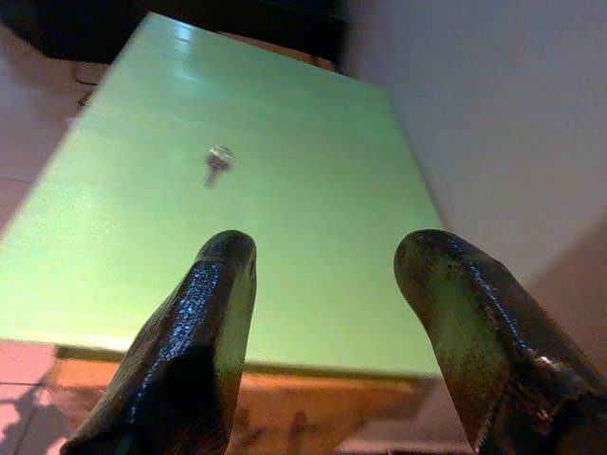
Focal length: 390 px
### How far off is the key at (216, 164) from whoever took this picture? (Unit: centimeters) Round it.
42 cm

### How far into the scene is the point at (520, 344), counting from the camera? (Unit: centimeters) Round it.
6 cm

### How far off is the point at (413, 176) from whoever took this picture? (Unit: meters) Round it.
0.53 m

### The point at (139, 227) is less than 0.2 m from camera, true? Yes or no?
no

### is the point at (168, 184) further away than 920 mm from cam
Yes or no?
no

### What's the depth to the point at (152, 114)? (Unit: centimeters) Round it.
45 cm

